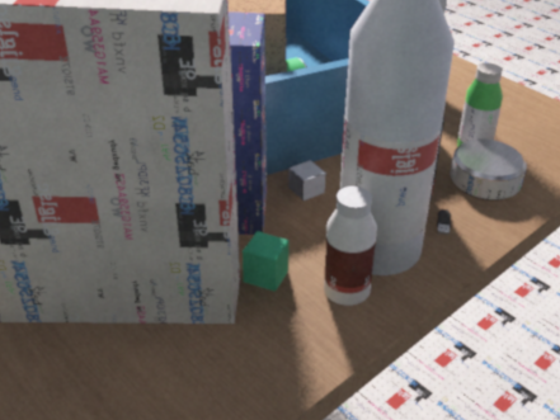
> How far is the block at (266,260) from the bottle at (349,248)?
8.3 centimeters
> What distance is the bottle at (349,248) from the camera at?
61.2 centimeters
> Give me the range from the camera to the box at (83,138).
52.3 centimeters
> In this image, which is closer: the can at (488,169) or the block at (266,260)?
the block
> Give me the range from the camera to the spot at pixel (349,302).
65.3 centimeters
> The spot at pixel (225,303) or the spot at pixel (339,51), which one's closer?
the spot at pixel (225,303)
